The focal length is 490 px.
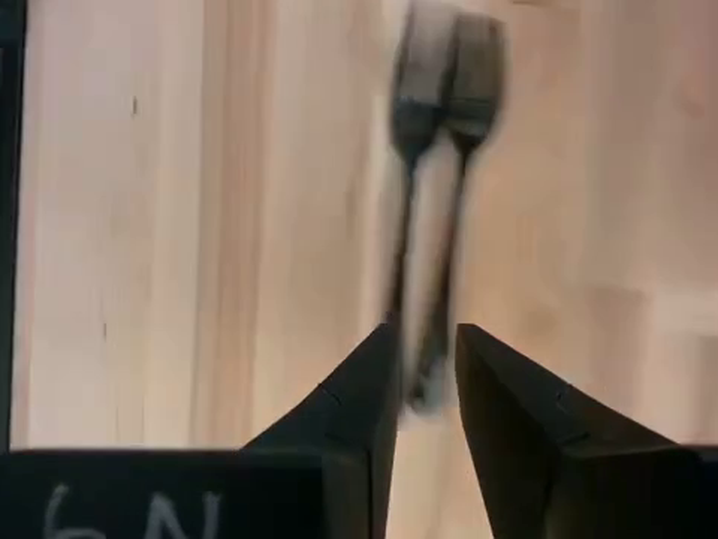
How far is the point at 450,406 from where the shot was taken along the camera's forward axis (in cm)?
22.5

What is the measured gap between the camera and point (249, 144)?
8.20 inches

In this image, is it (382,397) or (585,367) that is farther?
(585,367)

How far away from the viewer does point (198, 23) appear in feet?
0.67

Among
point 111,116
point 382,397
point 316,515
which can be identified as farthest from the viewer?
point 111,116

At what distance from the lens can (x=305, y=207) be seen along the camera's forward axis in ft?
0.70

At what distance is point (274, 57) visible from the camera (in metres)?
0.21

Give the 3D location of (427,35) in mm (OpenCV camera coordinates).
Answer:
(29, -101, 208)

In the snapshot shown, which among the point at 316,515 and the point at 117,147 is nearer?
the point at 316,515

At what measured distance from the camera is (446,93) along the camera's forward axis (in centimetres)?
21.0

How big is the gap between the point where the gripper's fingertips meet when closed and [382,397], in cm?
3.9

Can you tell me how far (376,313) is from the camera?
8.63 inches

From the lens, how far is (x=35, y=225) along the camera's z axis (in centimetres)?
20.6

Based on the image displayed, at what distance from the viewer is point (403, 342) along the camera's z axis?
21.9 cm

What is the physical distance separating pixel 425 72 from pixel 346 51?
35 mm

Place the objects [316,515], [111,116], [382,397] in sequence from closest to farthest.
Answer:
[316,515] → [382,397] → [111,116]

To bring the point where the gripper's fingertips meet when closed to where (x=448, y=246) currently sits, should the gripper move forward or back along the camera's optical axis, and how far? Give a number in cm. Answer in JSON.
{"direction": "forward", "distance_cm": 11.0}

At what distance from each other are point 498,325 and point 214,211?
0.14m

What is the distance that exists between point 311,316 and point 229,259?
0.141ft

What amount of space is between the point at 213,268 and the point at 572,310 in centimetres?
16.4

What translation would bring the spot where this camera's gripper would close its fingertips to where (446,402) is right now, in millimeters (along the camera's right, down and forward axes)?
(24, 43, 116)

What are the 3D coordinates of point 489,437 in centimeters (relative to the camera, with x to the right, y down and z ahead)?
(2.3, 2.9, 8.3)

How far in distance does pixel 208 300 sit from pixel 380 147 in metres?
0.10

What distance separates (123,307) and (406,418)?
13.3 centimetres

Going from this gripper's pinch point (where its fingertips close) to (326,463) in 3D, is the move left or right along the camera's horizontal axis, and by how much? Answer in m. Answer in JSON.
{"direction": "left", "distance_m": 0.020}

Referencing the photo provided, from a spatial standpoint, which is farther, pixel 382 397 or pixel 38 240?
pixel 38 240

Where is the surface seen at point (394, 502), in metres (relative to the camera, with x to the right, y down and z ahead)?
(0.017, 0.109, 0.227)
